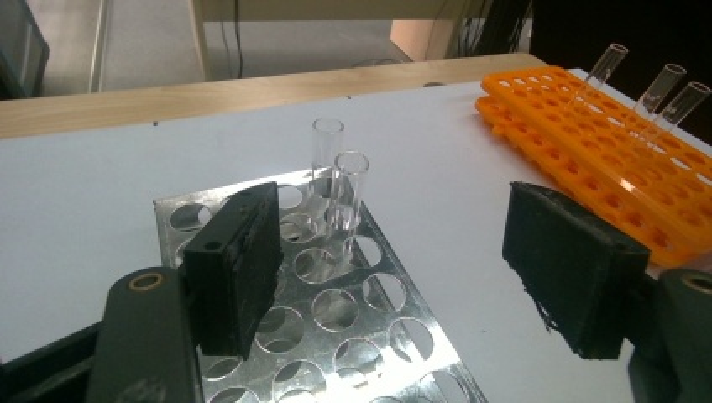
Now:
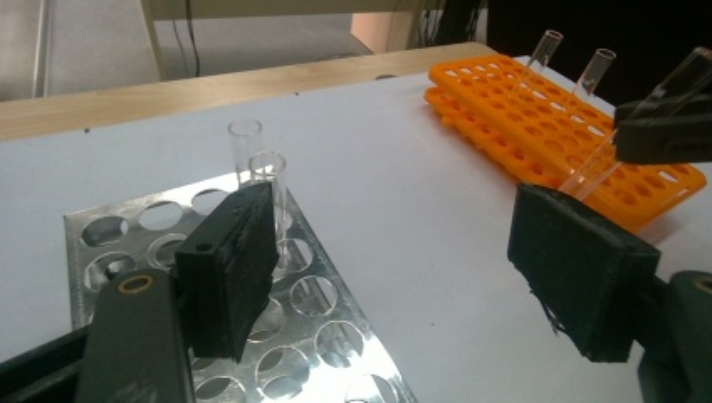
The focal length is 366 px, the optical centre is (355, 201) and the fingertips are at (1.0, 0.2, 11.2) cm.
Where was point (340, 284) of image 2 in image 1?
[408, 283]
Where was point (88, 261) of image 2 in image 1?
[177, 243]
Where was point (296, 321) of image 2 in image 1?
[369, 315]
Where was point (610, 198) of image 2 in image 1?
[673, 218]
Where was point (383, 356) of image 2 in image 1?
[453, 356]
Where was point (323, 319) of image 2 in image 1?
[394, 315]
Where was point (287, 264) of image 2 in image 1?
[351, 260]
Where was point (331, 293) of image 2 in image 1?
[401, 290]
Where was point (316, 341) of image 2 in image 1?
[389, 335]
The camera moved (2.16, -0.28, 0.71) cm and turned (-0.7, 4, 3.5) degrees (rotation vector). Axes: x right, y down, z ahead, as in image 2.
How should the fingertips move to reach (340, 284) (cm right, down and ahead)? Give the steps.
In image 1: (408, 283)
Lens distortion: small
Corrected for the turn = (408, 283) rotated by (0.7, -4, -3.5) degrees = (387, 275)
Parallax in x = 387 - 340 = 47 px
Pixels from centre = 387 - 355 = 32 px
Depth = (focal length × move right - pixels from centre × move ahead) / parallax = (366 × 2.16 - 32 × 0.71) / 47 = (790.56 - 22.72) / 47 = 767.84 / 47 = 16.3 cm
Right of the camera = (x - centre x) × depth / focal length = (340 - 355) × 16.3 / 366 = -0.7 cm
Down from the camera = (y - centre y) × depth / focal length = (284 - 201) × 16.3 / 366 = 3.7 cm
Offset = (right, down, depth) - fingertips = (-0.7, 3.7, 16.3) - (1.0, 0.2, 11.2) = (-1.7, 3.5, 5.1) cm
Between the fingers? no
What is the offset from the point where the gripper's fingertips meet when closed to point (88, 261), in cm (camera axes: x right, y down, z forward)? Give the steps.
In image 1: (177, 243)
Lens distortion: small
Corrected for the turn = (177, 243) rotated by (0.7, -4, -3.5) degrees = (147, 252)
Parallax in x = 147 - 88 = 59 px
Pixels from centre = 147 - 355 = -208 px
Depth = (focal length × move right - pixels from centre × move ahead) / parallax = (366 × 2.16 - (-208) × 0.71) / 59 = (790.56 - (-147.68)) / 59 = 938.24 / 59 = 15.9 cm
Right of the camera ≈ -11.8 cm
Down from the camera ≈ 2.6 cm
Offset = (right, down, depth) - fingertips = (-11.8, 2.6, 15.9) - (1.0, 0.2, 11.2) = (-12.8, 2.4, 4.7) cm
Between the fingers? no
